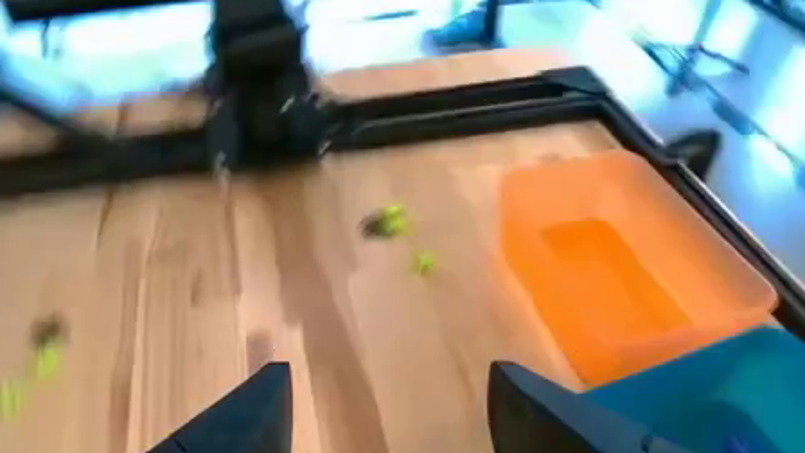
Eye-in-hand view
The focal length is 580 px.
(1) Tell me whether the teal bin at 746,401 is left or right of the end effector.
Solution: Hmm, right.
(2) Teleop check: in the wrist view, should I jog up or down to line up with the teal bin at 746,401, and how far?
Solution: Moving 15.5 cm down aligns it.
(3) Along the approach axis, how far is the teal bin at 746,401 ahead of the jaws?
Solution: 24.1 cm.
